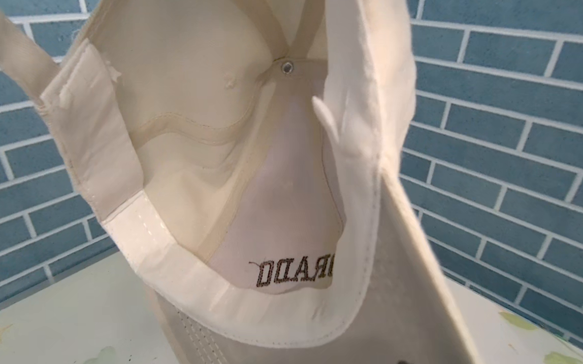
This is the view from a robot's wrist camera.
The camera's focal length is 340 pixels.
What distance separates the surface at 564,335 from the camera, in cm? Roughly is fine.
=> 47cm
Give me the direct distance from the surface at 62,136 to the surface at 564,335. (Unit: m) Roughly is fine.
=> 0.61m
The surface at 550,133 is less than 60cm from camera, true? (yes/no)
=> Yes
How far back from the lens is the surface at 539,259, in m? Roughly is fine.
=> 0.46m
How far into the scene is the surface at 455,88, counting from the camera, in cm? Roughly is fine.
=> 45cm
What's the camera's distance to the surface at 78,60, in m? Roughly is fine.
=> 0.14m
